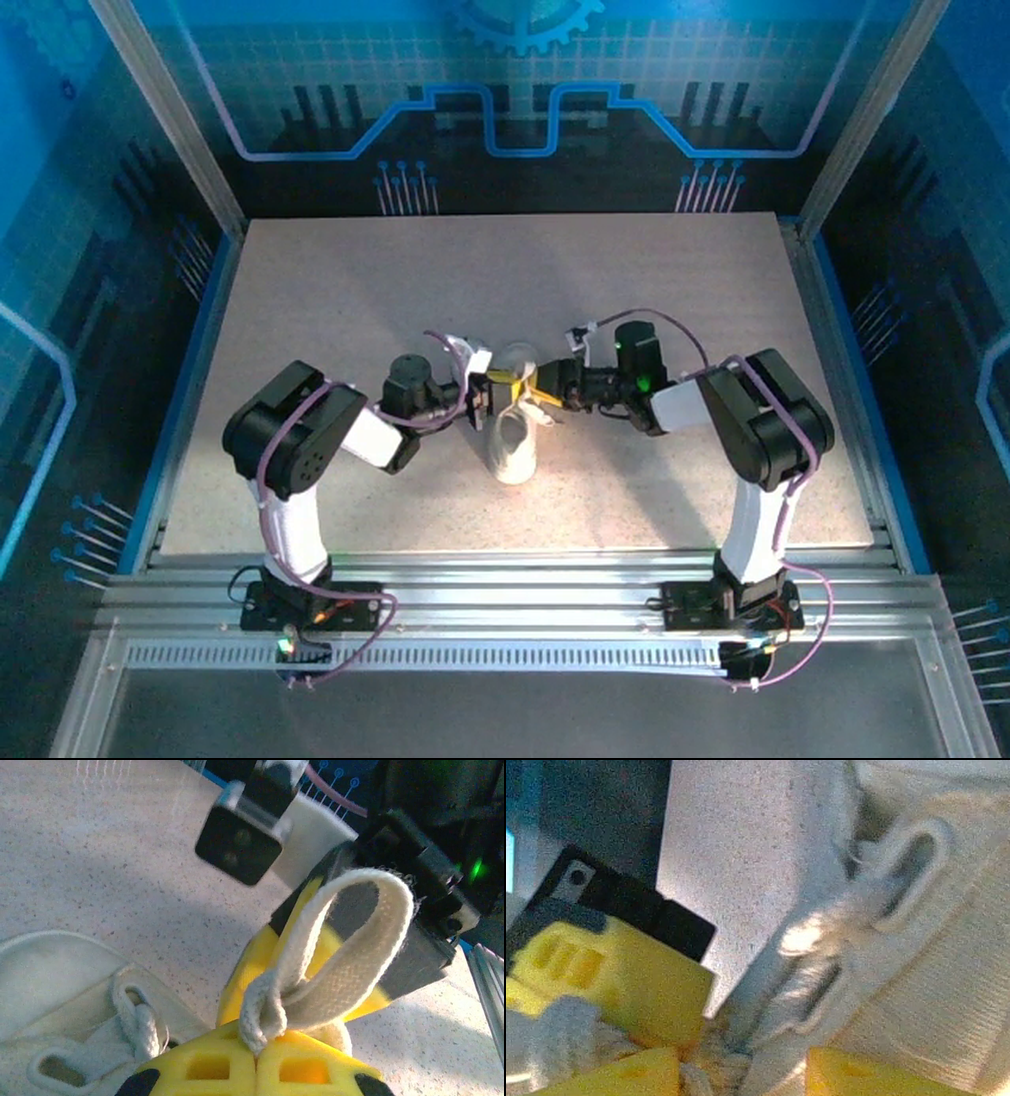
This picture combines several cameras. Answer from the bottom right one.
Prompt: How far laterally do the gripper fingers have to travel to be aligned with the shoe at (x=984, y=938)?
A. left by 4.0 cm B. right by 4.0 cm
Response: B

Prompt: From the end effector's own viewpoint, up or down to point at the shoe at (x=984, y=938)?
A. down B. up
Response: B

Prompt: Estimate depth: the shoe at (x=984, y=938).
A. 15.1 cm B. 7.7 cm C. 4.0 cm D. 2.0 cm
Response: B

